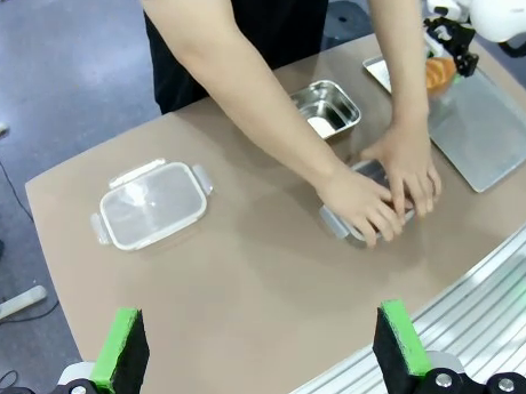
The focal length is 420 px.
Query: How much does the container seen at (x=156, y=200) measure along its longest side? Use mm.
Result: 235 mm
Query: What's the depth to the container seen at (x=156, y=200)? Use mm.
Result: 758 mm
